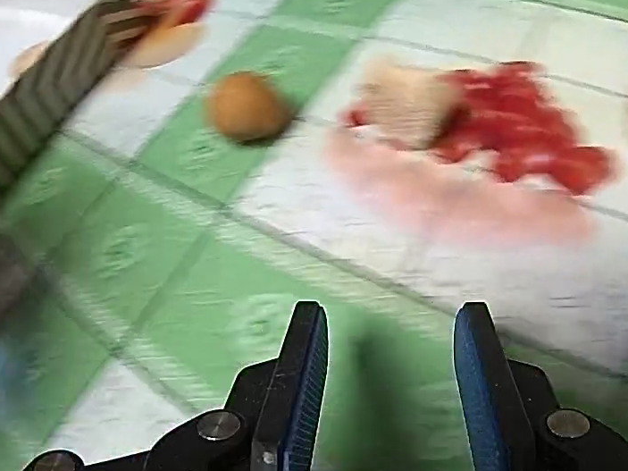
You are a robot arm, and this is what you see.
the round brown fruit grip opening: 30 mm
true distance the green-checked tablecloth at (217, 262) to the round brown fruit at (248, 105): 55 mm
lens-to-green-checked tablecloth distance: 171 mm
